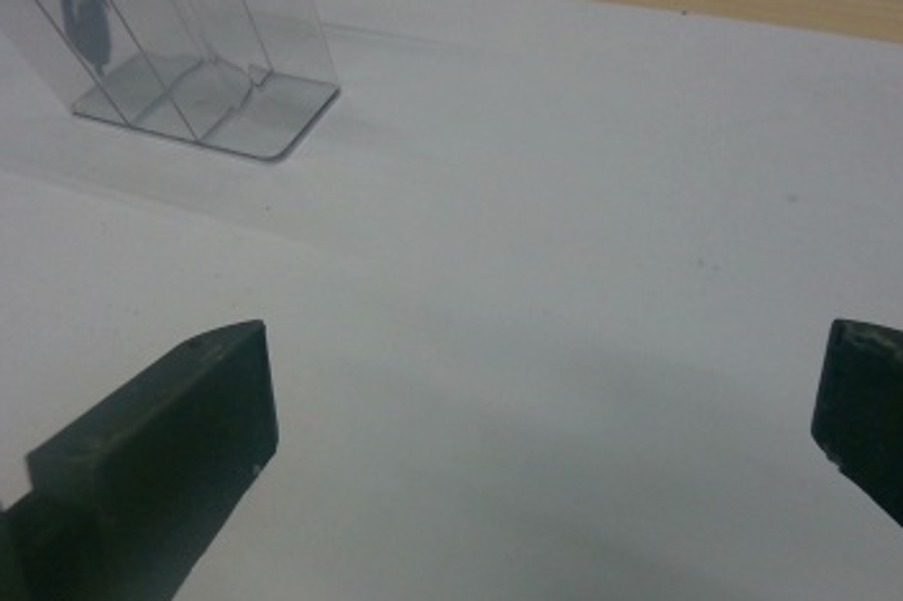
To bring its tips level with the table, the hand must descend 65 millimeters.
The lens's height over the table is 163 millimeters.
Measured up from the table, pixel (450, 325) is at 0 millimeters.
